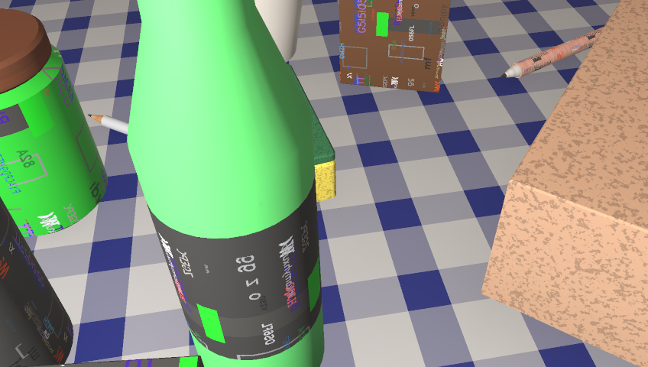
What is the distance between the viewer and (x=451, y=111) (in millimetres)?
423

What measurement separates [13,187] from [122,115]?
5.03 inches

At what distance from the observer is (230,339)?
234 millimetres

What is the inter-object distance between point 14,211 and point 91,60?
196 mm

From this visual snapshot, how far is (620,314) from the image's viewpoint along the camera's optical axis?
10.44 inches

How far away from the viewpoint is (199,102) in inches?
6.51

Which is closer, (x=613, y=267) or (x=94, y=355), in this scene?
(x=613, y=267)

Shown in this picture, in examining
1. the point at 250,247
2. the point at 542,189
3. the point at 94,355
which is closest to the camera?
the point at 250,247

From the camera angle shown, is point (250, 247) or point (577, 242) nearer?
point (250, 247)

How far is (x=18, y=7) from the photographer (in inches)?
21.84

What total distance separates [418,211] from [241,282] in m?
0.17

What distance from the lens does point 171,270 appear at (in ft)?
0.73

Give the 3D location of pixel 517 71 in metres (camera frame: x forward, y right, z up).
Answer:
(0.441, 0.142, 0.082)

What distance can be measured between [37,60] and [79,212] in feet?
0.31

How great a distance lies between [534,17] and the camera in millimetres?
513

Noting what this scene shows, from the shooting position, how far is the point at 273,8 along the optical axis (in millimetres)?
424

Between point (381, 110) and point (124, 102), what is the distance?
0.19m

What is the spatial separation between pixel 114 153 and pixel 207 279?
0.22 m

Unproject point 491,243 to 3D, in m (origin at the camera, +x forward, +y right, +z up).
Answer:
(0.335, 0.093, -0.033)

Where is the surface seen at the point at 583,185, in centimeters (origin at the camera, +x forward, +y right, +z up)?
(25.1, 10.8, -0.1)

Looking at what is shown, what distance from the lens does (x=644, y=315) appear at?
0.846 feet

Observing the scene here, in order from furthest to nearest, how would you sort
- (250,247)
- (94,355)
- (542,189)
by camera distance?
(94,355)
(542,189)
(250,247)

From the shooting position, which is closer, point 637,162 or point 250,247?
point 250,247
